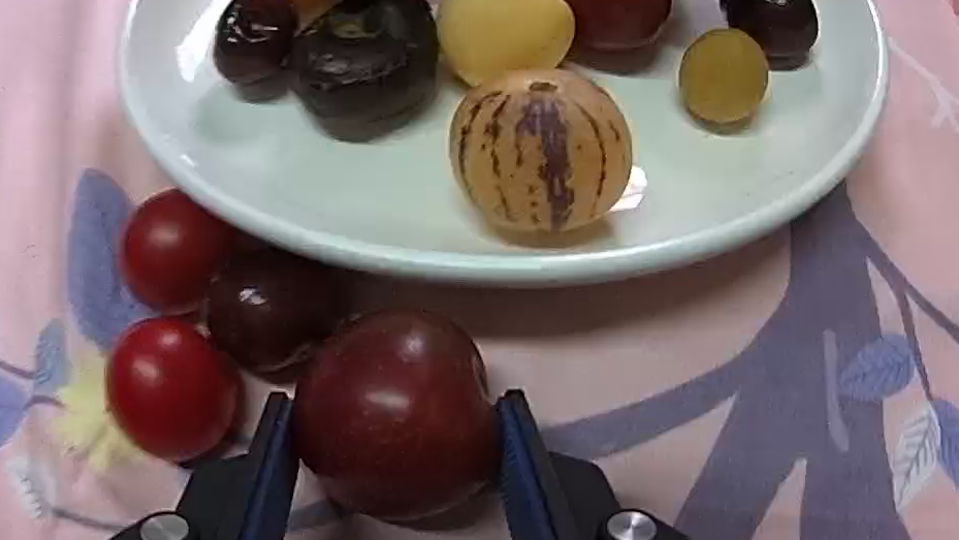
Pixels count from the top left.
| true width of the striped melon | 3.9 centimetres |
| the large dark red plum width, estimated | 3.6 centimetres |
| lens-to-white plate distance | 16.9 centimetres |
